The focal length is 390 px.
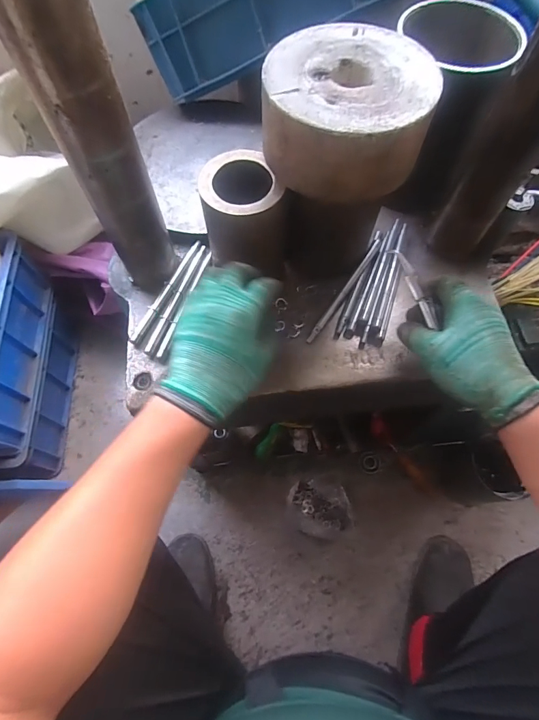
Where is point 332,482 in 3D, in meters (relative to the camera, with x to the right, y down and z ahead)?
(0.129, 0.250, 0.789)

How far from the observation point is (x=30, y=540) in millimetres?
299

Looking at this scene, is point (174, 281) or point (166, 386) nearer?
point (166, 386)

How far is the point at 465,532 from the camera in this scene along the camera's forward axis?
2.589ft

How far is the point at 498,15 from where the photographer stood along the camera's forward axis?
0.412 metres

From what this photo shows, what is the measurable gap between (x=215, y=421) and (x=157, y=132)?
47.7 cm

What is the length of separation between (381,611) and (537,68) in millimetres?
830

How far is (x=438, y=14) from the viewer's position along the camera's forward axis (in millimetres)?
422

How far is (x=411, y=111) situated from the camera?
30.1 cm

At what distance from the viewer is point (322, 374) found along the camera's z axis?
1.464 feet

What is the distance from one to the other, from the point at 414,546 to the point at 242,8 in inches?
36.82

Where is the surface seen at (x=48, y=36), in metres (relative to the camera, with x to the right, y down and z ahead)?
(-0.140, -0.206, 0.246)

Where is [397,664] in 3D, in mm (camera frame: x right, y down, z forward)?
(230, 545, 695)

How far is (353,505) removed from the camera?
2.608 feet

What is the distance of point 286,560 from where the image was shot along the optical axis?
30.05 inches

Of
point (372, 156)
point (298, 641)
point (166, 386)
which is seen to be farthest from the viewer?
point (298, 641)

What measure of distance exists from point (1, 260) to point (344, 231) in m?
0.626

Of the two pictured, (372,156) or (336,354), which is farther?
(336,354)

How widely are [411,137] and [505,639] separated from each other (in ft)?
1.551

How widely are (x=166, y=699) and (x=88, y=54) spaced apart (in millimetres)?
545

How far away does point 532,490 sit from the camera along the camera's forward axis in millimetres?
328

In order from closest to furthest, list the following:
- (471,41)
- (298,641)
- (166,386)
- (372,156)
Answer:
(372,156), (166,386), (471,41), (298,641)

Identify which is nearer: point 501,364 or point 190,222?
point 501,364
